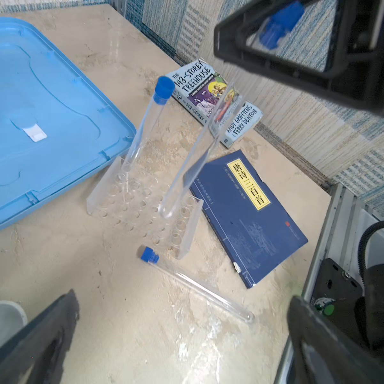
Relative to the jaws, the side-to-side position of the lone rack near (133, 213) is 2.5 inches left.
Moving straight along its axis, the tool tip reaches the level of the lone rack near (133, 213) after 7.4 inches.
